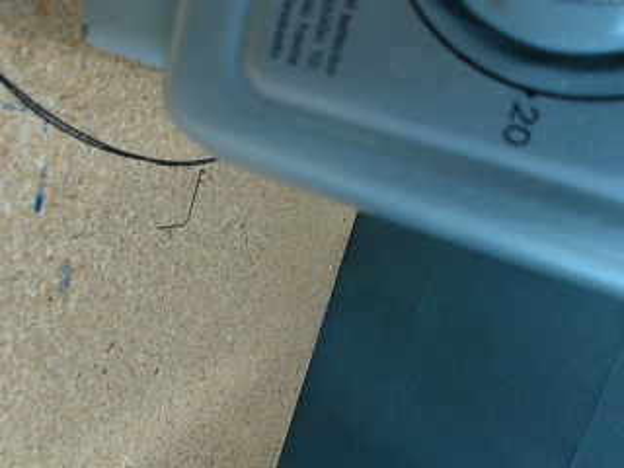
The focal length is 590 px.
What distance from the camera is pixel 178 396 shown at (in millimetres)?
276

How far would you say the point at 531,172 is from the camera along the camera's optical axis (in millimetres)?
62

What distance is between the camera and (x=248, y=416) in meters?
0.377

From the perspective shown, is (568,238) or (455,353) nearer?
(568,238)

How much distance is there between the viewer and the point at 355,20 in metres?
0.066

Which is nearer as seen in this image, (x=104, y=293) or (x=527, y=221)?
(x=527, y=221)

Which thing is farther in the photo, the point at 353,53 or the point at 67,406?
the point at 67,406

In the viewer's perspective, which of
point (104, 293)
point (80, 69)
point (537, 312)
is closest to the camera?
point (80, 69)

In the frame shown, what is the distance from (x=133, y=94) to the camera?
178mm

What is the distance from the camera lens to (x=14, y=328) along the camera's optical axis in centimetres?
16.7

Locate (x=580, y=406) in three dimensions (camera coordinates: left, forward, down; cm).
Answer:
(-16.8, 39.1, 11.4)

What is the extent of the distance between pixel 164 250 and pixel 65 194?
0.196ft

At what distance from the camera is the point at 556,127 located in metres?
0.062

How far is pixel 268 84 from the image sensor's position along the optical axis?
70mm

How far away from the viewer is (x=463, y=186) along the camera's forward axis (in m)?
0.064

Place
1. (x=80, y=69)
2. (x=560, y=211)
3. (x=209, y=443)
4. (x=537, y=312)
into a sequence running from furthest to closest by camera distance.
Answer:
(x=537, y=312)
(x=209, y=443)
(x=80, y=69)
(x=560, y=211)

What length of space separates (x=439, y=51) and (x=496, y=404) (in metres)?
0.391

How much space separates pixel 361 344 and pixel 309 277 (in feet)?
0.294

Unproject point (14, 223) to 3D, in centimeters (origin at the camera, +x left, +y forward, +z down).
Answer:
(7.9, 15.4, -0.2)

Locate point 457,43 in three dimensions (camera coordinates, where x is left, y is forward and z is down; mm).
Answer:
(-15, 64, -20)

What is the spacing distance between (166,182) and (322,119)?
0.151 m

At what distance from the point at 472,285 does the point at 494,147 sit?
1.200 feet

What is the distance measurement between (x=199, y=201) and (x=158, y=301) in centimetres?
4.2
